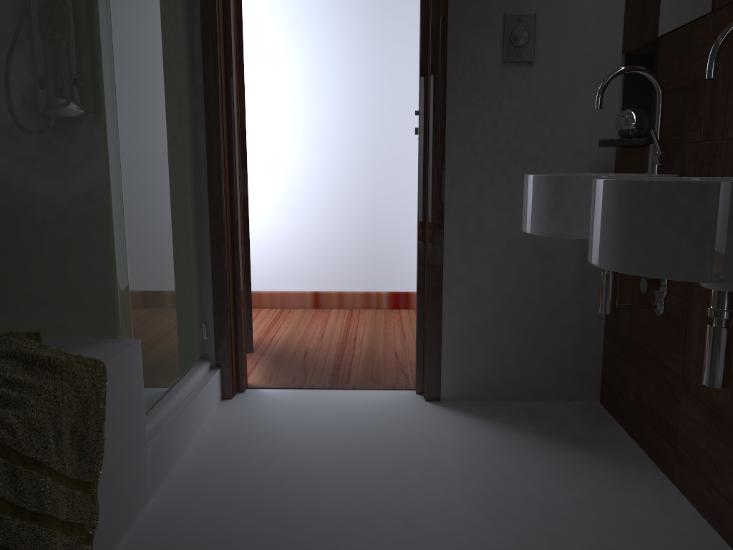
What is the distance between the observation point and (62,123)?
157 cm

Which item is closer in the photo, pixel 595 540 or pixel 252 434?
pixel 595 540

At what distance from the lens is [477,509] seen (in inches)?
65.9

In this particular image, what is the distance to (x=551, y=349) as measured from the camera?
2395 mm

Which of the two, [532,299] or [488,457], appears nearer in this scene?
[488,457]

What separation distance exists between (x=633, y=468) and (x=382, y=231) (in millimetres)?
2305

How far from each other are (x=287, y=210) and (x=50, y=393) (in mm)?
2813

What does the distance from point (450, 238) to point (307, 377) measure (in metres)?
0.89

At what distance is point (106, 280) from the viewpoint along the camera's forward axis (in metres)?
1.63

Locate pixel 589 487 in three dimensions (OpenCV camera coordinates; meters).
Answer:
(0.63, 0.60, 1.79)

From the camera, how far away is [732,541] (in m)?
1.49

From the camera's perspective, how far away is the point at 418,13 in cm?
371

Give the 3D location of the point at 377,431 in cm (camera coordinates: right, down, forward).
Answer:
(4, 53, 216)

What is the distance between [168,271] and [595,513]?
1.43 metres

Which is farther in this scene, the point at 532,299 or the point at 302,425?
the point at 532,299

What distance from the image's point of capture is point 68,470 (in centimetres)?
120

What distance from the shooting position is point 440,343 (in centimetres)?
240

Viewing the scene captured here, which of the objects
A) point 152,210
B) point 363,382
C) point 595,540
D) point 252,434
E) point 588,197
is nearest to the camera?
point 595,540

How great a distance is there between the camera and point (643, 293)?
2.01 m

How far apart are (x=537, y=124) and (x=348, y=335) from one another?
5.16 ft

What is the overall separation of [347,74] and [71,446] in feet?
9.84

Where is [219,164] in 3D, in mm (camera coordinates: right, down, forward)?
(-536, -403, 2315)

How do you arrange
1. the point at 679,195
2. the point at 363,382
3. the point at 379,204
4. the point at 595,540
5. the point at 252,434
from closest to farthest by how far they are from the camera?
the point at 679,195, the point at 595,540, the point at 252,434, the point at 363,382, the point at 379,204
